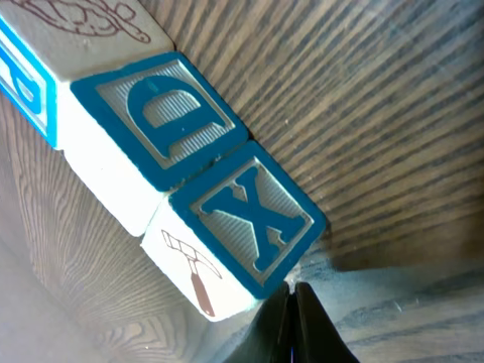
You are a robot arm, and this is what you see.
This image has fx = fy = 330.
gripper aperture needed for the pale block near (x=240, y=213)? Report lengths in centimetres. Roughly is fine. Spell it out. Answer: Four centimetres
